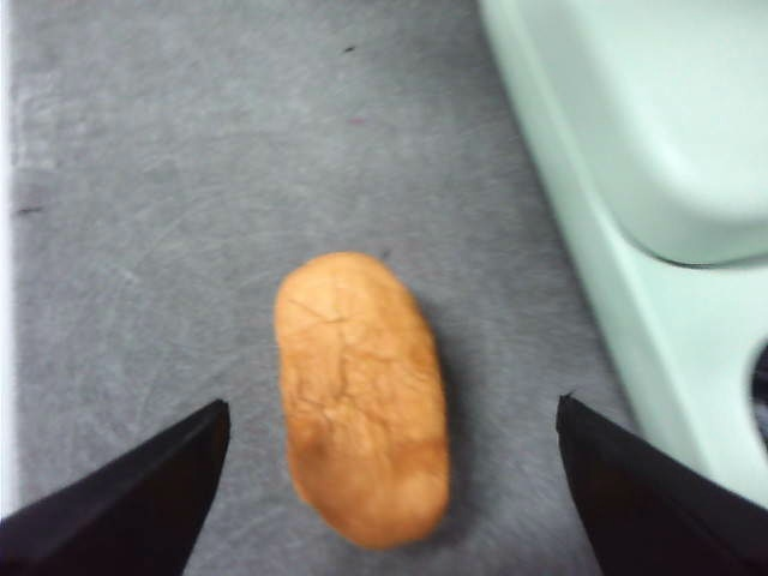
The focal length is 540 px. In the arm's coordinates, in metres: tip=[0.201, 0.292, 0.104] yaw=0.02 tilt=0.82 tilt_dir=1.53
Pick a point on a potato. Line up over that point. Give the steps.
Potato: pixel (364, 396)
Going straight down, the gripper lands at: (388, 442)
Error right in the picture ≈ -0.008 m
Error up in the picture ≈ 0.013 m
Picture right, in the arm's axes = (cos(yaw), sin(yaw)) = (cos(0.02), sin(0.02)) = (1.000, 0.020)
Picture up, in the arm's axes = (-sin(yaw), cos(yaw)) = (-0.020, 1.000)
Move = error right · picture right + error up · picture up = -0.008 · (1.000, 0.020) + 0.013 · (-0.020, 1.000) = (-0.008, 0.013) m
New position = tip + move = (0.201, 0.292) + (-0.008, 0.013) = (0.193, 0.305) m
Length of the move = √((-0.008)² + 0.013²) = 0.015 m
Lined up to begin with (within 0.02 m)? 0.015 < 0.02, so yes
